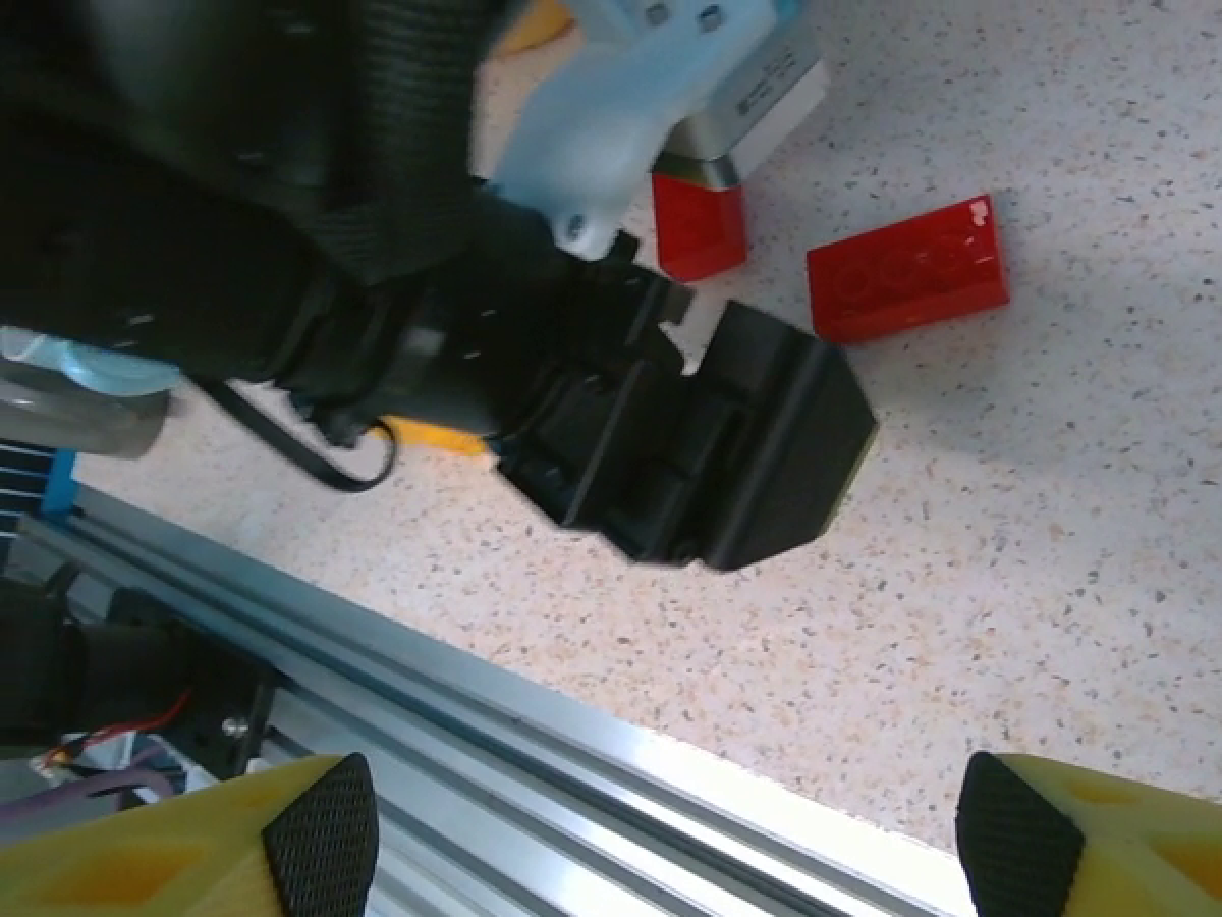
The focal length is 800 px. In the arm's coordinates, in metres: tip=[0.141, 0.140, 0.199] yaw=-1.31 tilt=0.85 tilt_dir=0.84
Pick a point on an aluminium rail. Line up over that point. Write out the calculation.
Aluminium rail: pixel (510, 754)
Spot straight below the gripper: (986, 716)
Error right in the picture ≈ -0.208 m
Error up in the picture ≈ -0.020 m
Picture right, in the arm's axes = (cos(yaw), sin(yaw)) = (cos(-1.31), sin(-1.31)) = (0.258, -0.966)
Picture up, in the arm's axes = (-sin(yaw), cos(yaw)) = (0.966, 0.258)
Move = error right * picture right + error up * picture up = -0.208 * (0.258, -0.966) + (-0.020) * (0.966, 0.258) = (-0.073, 0.196) m
Target = tip + move = (0.141, 0.140) + (-0.073, 0.196) = (0.068, 0.336) m
Length of the move = sqrt((-0.073)^2 + 0.196^2) = 0.209 m
Already lined up (within 0.02 m)? 0.209 >= 0.02, so no
